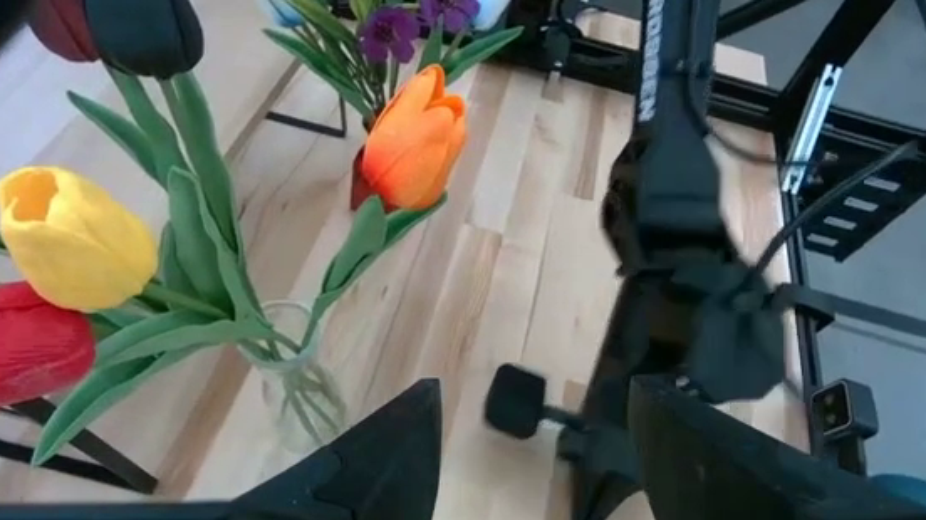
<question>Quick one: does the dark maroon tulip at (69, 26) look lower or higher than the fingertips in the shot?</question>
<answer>The dark maroon tulip at (69, 26) is higher in the shot.</answer>
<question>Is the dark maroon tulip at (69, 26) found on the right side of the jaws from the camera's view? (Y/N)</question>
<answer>N</answer>
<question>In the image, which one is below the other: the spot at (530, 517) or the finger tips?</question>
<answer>The spot at (530, 517) appears below the finger tips in the image.</answer>
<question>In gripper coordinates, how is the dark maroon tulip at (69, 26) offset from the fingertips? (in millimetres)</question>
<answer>The hand-frame displacement from the fingertips to the dark maroon tulip at (69, 26) is 177 millimetres to the left, 87 millimetres up and 139 millimetres forward.</answer>
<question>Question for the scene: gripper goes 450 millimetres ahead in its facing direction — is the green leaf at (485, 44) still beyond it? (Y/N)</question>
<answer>N</answer>
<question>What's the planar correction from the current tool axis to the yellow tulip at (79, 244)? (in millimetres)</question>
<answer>Aligning the claw with the yellow tulip at (79, 244) in the end effector's frame takes 117 millimetres to the left and 23 millimetres up.</answer>
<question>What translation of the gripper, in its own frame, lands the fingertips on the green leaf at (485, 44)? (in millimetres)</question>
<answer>Using the gripper's own axes, the move from the fingertips to the green leaf at (485, 44) is 16 millimetres to the left, 102 millimetres up and 350 millimetres forward.</answer>
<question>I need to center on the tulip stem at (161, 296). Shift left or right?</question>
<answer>Left, no doubt.</answer>
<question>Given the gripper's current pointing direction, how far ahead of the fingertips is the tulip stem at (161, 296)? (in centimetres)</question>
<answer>About 8.2 centimetres.</answer>
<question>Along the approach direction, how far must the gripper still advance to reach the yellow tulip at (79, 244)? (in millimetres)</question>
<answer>The yellow tulip at (79, 244) is 40 millimetres ahead.</answer>
